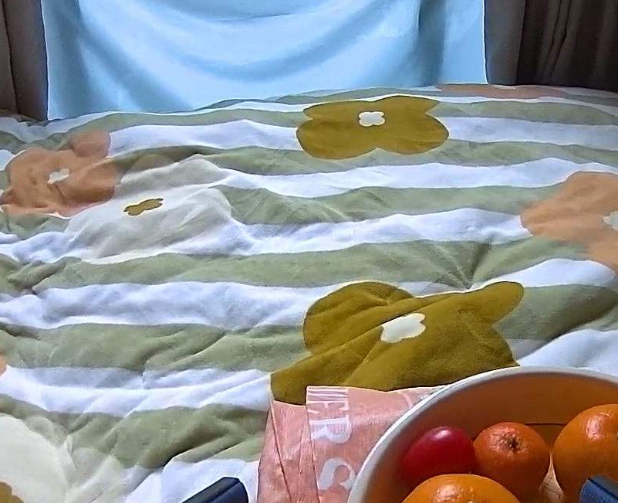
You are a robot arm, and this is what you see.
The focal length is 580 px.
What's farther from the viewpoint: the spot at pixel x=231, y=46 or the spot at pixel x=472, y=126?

spot at pixel x=231, y=46

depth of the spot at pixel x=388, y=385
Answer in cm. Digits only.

55.0

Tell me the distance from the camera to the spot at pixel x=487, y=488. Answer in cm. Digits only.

20.6

